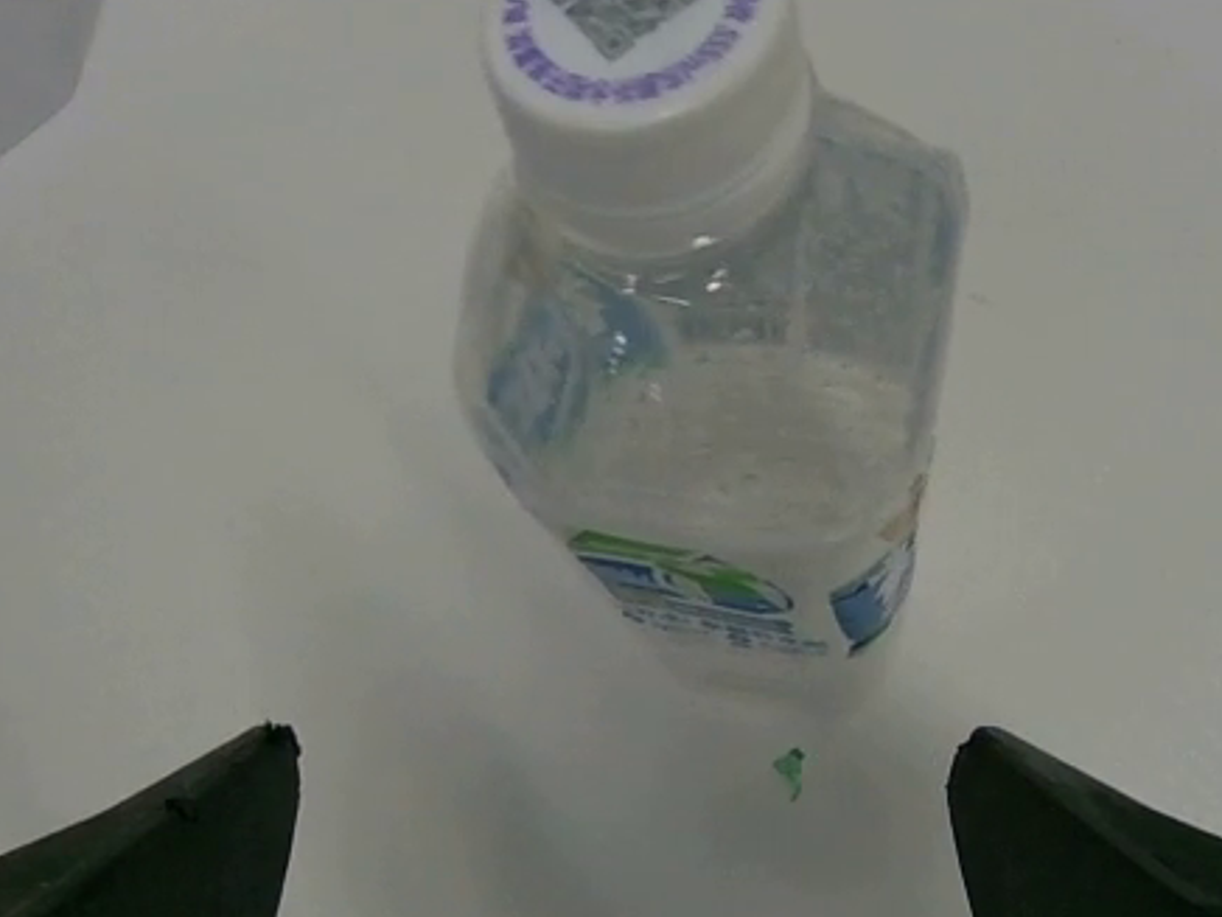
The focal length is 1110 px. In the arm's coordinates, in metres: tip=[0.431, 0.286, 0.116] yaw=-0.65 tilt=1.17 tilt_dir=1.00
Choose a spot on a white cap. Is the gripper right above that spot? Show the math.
White cap: pixel (640, 29)
Going straight down, the gripper lands at: (728, 841)
Offset right in the picture ≈ 0.016 m (as if seen from straight overhead; perspective puts the point's pixel left of the landing spot)
Offset up in the picture ≈ 0.053 m
Picture right, in the arm's axes = (cos(yaw), sin(yaw)) = (cos(-0.65), sin(-0.65)) = (0.796, -0.605)
Picture up, in the arm's axes = (-sin(yaw), cos(yaw)) = (0.605, 0.796)
Move = offset right × picture right + offset up × picture up = 0.016 × (0.796, -0.605) + 0.053 × (0.605, 0.796) = (0.045, 0.033) m
Target = tip + move = (0.431, 0.286) + (0.045, 0.033) = (0.476, 0.319) m
Length of the move = √(0.045² + 0.033²) = 0.056 m
Lined up (within 0.02 m)? 0.056 ≥ 0.02, so no
